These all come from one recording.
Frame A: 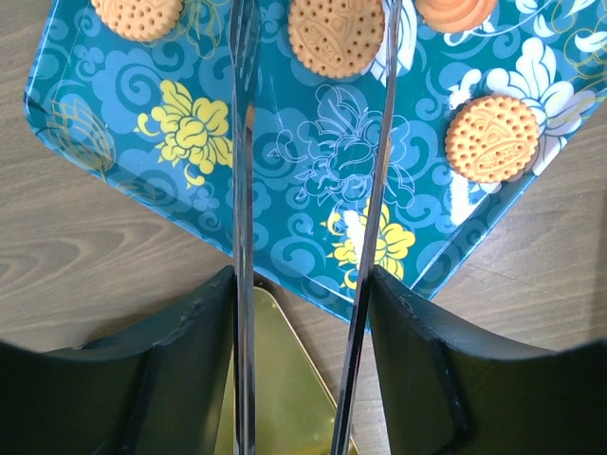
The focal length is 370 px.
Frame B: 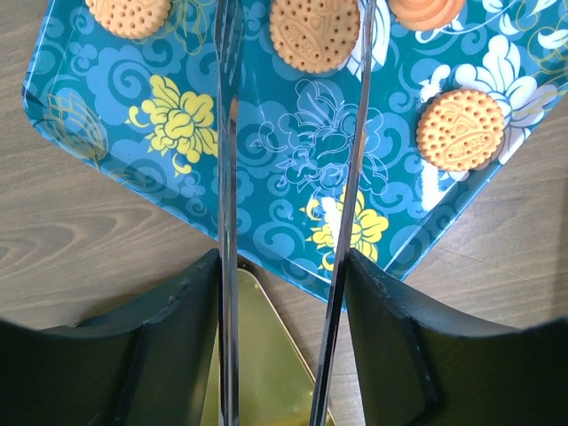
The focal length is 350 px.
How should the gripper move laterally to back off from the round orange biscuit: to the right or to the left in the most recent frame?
right
